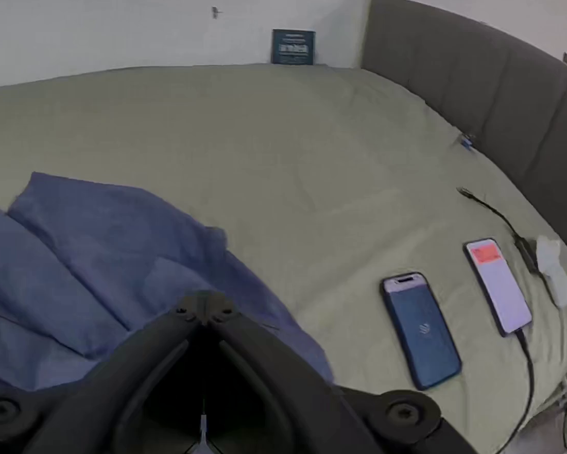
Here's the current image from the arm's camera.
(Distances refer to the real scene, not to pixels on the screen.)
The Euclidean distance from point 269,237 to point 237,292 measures 0.099 metres.
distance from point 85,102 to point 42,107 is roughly 0.132 metres
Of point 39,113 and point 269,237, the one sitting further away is point 39,113.
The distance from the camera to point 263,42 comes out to 0.935 metres.
